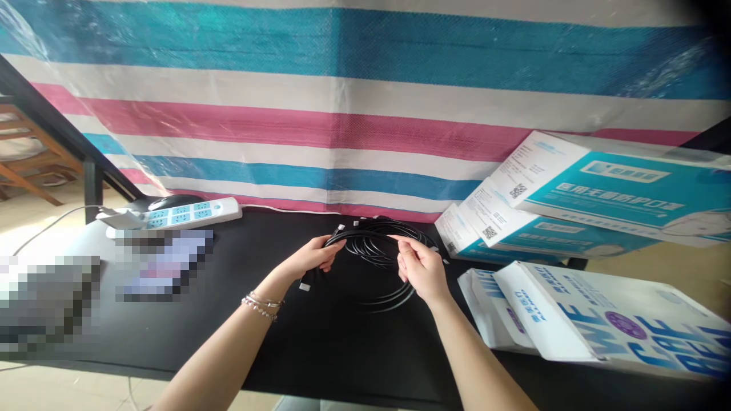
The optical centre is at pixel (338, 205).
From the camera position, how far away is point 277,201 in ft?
1.605

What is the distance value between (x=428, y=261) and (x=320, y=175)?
29.1cm

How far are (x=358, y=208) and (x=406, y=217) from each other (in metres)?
0.133

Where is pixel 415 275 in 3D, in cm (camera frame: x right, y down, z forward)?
(10.3, 12.4, 23.9)

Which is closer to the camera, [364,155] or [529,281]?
[529,281]

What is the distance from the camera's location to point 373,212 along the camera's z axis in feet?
1.609

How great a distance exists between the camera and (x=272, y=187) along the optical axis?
1.458 ft

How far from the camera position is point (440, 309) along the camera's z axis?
0.221 m

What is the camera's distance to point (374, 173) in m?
0.394

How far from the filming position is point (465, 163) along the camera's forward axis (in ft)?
1.144

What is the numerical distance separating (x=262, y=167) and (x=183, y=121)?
6.24 inches

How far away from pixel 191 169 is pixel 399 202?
20.12 inches

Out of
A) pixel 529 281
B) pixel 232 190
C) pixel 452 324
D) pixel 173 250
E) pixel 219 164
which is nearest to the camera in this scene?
pixel 452 324

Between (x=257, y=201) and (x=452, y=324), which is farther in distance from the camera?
(x=257, y=201)

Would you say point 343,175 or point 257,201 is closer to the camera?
point 343,175

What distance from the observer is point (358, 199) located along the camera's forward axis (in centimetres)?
46.1

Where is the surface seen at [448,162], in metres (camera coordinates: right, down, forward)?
(0.217, -0.111, 0.351)

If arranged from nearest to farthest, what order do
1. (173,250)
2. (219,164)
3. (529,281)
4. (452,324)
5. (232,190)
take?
(452,324) → (529,281) → (173,250) → (219,164) → (232,190)

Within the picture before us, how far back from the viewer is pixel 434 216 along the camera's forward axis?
0.488m

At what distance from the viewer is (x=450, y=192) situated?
414 mm

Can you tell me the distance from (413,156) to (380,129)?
9.6 centimetres

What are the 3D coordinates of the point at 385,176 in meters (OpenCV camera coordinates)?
(0.105, -0.083, 0.398)

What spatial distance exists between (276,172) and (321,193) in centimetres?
12.1
